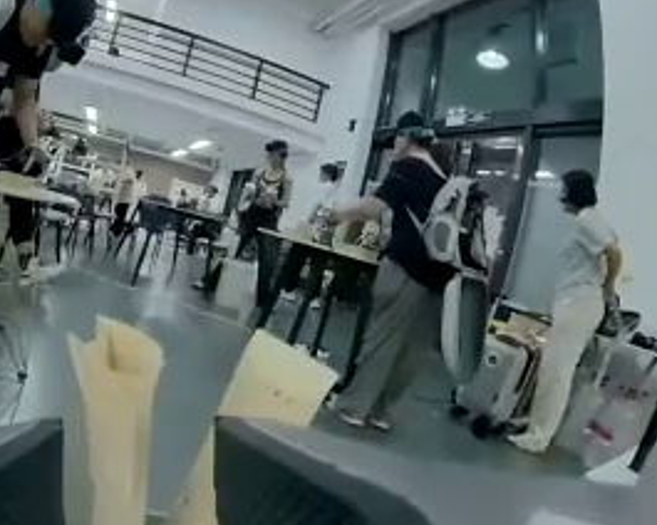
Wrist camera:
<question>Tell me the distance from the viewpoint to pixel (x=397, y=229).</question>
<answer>~1.78 m</answer>
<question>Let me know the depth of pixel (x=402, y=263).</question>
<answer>~1.75 m</answer>
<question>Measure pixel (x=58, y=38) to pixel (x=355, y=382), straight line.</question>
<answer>~1.88 m</answer>
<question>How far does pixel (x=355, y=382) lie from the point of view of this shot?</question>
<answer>~1.85 m</answer>
